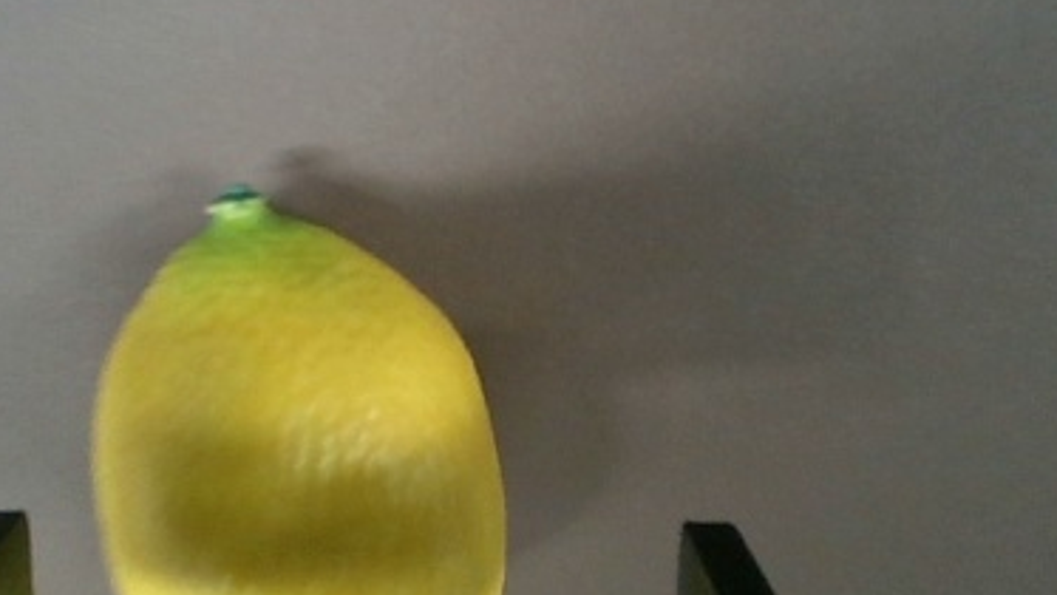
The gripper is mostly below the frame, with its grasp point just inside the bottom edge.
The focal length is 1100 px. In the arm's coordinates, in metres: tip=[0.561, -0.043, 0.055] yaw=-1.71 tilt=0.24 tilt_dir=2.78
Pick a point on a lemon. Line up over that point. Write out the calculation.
Lemon: at (301, 483)
Going straight down, the gripper lands at: (356, 574)
Gap right in the image ~ -0.005 m
Gap up in the image ~ 0.023 m
Image right, in the arm's axes = (cos(yaw), sin(yaw)) = (cos(-1.71), sin(-1.71)) = (-0.139, -0.990)
Image up, in the arm's axes = (-sin(yaw), cos(yaw)) = (0.990, -0.139)
Move = gap right * image right + gap up * image up = -0.005 * (-0.139, -0.990) + 0.023 * (0.990, -0.139) = (0.023, 0.002) m
New position = tip + move = (0.561, -0.043) + (0.023, 0.002) = (0.584, -0.041) m
Length of the move = sqrt(0.023**2 + 0.002**2) = 0.023 m
Already lined up (within 0.02 m)? 0.023 >= 0.02, so no
